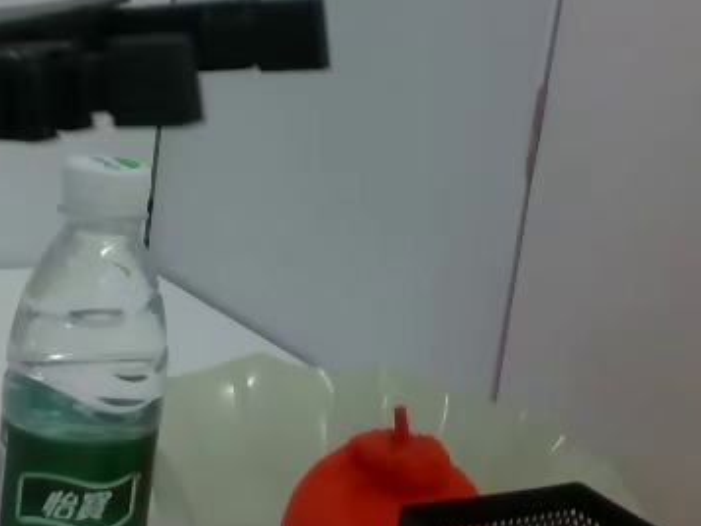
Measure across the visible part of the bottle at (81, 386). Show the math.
Real size ≈ 5.7 cm
Edges: (5, 379), (163, 395)
Size in the image = sqrt((163 - 5)^2 + (395 - 379)^2) = 159 px
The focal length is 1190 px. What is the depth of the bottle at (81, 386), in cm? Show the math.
Distance = focal length * real size / size in the image = 1190 * 5.7 / 159 = 42.7 cm
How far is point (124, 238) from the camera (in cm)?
43.1
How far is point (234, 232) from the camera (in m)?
0.87
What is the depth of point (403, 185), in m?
0.71
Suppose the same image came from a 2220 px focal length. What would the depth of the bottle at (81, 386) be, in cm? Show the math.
Distance = focal length * real size / size in the image = 2220 * 5.7 / 159 = 79.6 cm
